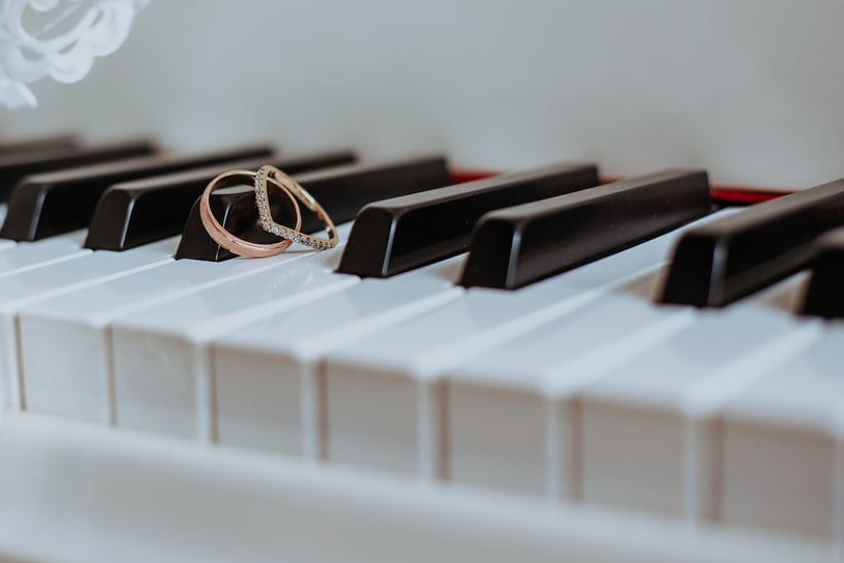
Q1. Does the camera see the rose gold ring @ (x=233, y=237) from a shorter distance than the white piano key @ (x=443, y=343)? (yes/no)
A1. No

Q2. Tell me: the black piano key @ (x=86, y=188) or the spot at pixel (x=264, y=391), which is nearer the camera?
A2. spot at pixel (x=264, y=391)

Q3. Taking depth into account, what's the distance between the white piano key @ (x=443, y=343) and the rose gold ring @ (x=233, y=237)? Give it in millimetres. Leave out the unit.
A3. 89

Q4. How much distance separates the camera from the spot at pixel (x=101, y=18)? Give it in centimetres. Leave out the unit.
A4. 43.7

